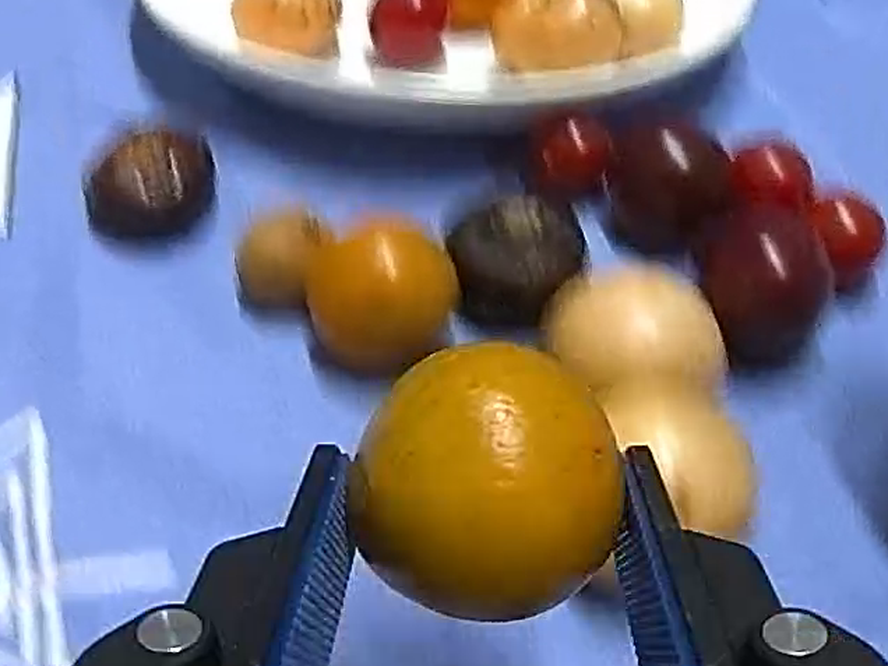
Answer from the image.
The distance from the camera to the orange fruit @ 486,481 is 3.9 in.
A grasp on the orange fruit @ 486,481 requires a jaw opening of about 1.4 in.
